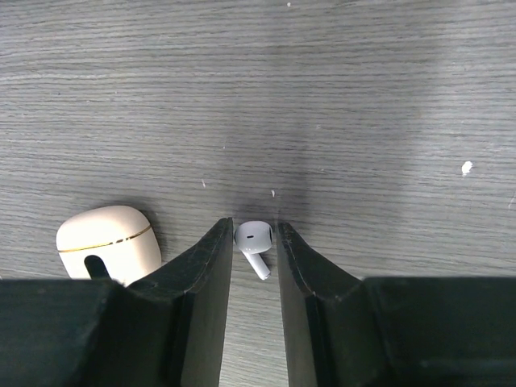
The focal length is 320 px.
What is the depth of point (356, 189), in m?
0.14
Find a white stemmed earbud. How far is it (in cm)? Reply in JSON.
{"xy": [255, 239], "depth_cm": 14.3}
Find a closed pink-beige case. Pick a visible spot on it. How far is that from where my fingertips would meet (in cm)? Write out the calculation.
Where the fingertips would meet: at (253, 231), depth ≈ 14.9 cm
Closed pink-beige case: at (107, 240), depth ≈ 14.8 cm
Forward = object depth − fingertip depth = 14.8 − 14.9 = -0.1 cm
Right of the fingertips ≈ -6.9 cm
Down from the fingertips ≈ 0.4 cm
Straight-line distance = √(forward² + right² + down²) = √((-0.1)² + (-6.9)² + 0.4²) = 6.9 cm
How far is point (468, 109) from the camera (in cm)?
11.9
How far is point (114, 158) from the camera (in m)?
0.16
